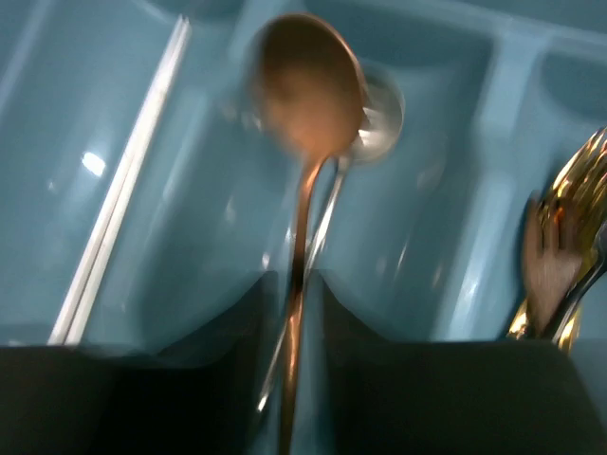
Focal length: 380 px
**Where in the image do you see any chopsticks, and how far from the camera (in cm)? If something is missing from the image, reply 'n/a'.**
(x=123, y=199), 22.0 centimeters

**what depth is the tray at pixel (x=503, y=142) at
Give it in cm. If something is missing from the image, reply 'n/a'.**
Roughly 15.3 centimeters

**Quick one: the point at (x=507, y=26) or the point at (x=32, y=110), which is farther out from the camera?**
The point at (x=32, y=110)

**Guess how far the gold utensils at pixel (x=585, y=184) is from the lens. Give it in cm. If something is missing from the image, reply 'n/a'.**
Roughly 18.3 centimeters

